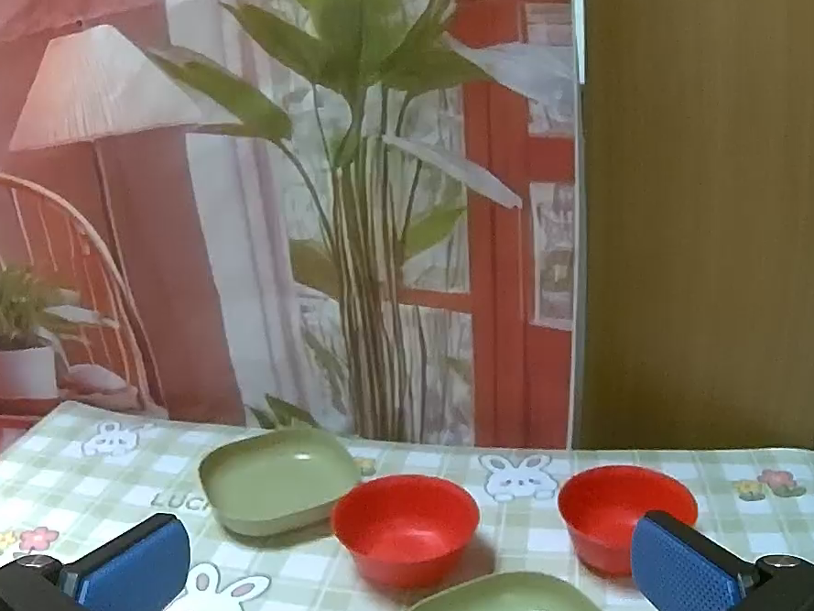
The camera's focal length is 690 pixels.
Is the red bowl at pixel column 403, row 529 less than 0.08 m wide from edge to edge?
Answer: No
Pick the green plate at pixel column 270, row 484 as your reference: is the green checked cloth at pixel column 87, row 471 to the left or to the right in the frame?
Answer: Left
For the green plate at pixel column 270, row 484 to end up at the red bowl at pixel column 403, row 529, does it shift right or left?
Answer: Right
